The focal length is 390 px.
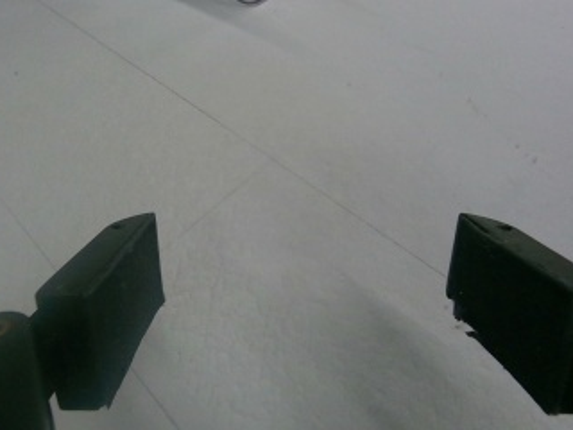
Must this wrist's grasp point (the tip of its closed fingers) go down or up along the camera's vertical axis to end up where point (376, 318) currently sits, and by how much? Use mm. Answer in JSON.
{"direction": "down", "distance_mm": 26}

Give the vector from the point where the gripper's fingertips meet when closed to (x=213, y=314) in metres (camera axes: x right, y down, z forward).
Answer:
(-0.029, 0.025, 0.018)

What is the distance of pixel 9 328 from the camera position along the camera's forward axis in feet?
0.195

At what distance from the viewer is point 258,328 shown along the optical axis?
12.9 cm

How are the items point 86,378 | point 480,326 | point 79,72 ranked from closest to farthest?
point 86,378, point 480,326, point 79,72

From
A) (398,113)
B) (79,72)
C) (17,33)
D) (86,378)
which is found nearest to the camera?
(86,378)

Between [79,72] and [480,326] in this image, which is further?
[79,72]

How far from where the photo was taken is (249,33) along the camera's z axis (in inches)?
8.78

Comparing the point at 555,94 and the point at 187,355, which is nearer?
the point at 187,355

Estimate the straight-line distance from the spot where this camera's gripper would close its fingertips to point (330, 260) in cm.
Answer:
3.3

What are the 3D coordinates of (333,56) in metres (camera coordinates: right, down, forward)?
(0.025, -0.085, 0.209)

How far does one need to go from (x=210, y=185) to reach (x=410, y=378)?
0.103 m

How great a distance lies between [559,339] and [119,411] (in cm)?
11.4

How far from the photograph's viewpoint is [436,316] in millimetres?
131

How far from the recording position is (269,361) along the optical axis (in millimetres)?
123

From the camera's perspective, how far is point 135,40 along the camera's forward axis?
223 millimetres

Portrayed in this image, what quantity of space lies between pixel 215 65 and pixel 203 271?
121 mm

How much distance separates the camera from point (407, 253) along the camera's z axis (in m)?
0.144

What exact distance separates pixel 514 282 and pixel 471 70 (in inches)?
6.29

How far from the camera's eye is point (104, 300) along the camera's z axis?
6.7 cm

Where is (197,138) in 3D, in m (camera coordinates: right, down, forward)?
(-0.041, -0.035, 0.177)

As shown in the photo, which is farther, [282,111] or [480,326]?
[282,111]

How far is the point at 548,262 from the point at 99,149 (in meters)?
0.172

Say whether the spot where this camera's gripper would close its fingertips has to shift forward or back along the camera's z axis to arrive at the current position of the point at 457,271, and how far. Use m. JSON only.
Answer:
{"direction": "back", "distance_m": 0.017}

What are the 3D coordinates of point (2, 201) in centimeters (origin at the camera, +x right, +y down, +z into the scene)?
(-12.1, -0.6, 15.9)

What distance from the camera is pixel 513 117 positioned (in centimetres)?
18.3

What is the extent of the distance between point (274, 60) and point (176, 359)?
0.518ft
